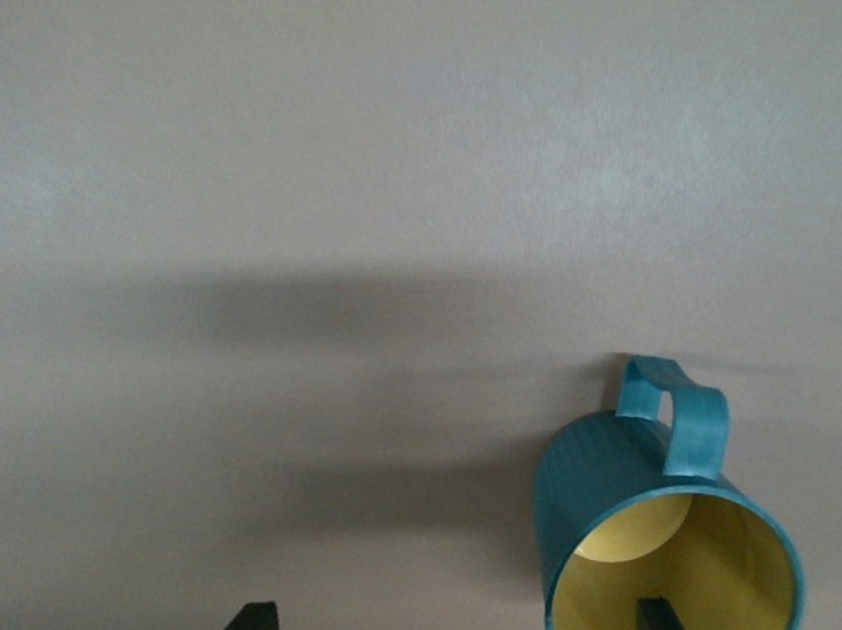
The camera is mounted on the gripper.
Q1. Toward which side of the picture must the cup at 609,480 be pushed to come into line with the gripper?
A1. left

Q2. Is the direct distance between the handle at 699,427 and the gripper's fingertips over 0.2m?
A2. no

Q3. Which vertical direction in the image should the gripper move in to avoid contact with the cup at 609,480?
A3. down

